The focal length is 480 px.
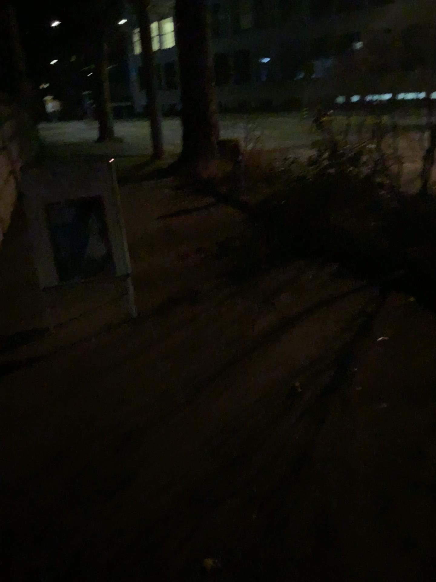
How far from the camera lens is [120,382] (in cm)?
279

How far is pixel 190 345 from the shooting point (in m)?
3.16

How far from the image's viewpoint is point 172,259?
4996 mm

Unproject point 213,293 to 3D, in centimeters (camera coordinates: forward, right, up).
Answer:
(406, -3, -7)

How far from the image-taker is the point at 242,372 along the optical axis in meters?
2.78

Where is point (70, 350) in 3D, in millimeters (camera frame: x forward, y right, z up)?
(3240, -989, -441)

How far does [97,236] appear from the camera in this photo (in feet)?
11.6

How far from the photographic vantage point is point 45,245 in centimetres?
342

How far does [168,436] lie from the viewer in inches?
89.5

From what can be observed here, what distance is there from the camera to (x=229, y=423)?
2344 millimetres

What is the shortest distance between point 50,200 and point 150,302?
1.12m

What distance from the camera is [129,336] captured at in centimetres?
338

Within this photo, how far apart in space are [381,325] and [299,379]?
0.91m

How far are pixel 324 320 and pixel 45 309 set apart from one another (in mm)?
2243

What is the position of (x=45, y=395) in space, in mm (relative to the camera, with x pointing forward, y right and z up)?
(2707, -967, -624)
